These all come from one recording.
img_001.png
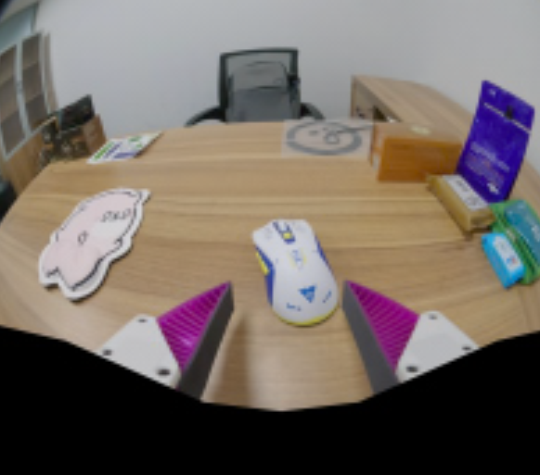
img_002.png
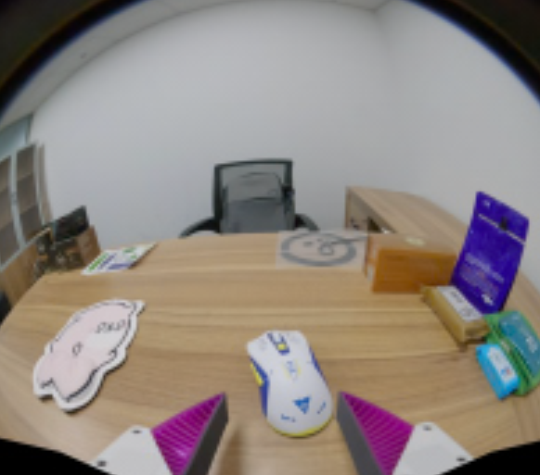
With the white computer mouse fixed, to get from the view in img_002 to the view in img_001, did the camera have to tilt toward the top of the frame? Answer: no
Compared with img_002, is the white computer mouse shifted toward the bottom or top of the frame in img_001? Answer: top
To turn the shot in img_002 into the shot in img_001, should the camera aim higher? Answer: no
